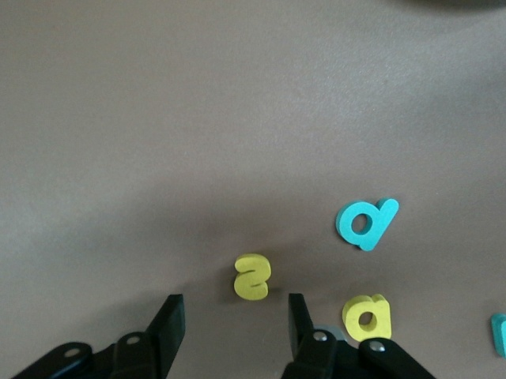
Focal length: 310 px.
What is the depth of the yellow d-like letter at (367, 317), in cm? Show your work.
True size ≈ 2.6 cm
Opposite edges: (343, 320), (390, 315)
Size in the image = sqrt((390 - 343)^2 + (320 - 315)^2) = 47 px
Depth = focal length * true size / size in the image = 310 * 2.6 / 47 = 17.1 cm
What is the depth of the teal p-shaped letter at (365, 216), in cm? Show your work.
True size ≈ 2.5 cm
Opposite edges: (346, 204), (385, 229)
Size in the image = sqrt((385 - 346)^2 + (229 - 204)^2) = 46 px
Depth = focal length * true size / size in the image = 310 * 2.5 / 46 = 16.8 cm
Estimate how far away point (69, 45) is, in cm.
16.7
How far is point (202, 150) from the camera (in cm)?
17.1
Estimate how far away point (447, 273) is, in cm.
17.2
